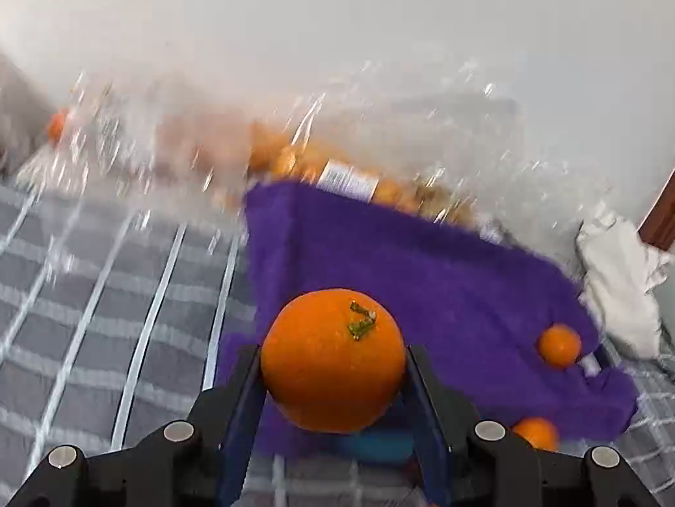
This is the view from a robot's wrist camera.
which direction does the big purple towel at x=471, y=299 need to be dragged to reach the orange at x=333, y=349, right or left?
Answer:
Left.
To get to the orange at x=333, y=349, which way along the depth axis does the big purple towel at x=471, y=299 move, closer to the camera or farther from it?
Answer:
Closer.
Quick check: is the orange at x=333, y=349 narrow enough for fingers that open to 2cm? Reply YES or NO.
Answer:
NO.
